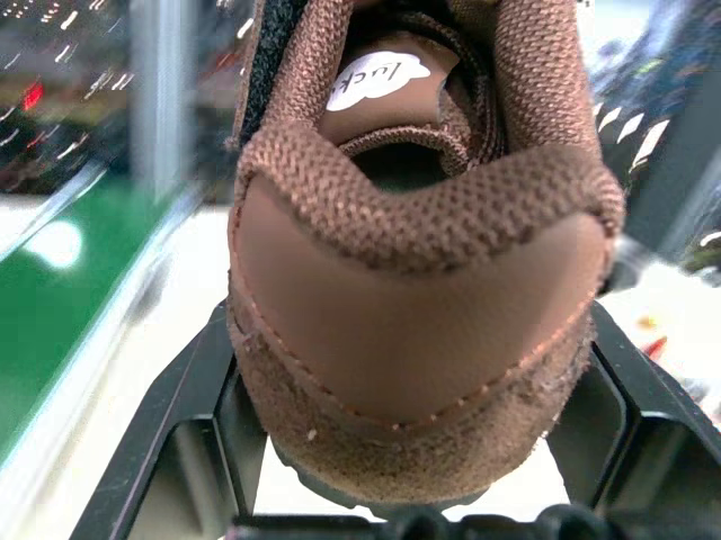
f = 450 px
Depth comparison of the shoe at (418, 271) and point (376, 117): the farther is point (376, 117).
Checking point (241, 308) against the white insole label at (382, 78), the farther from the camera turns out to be the white insole label at (382, 78).
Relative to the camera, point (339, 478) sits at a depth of 6 centimetres.
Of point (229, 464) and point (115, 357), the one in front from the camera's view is point (229, 464).
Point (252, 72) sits 8 centimetres from the camera.
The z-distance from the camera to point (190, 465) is 7 centimetres.
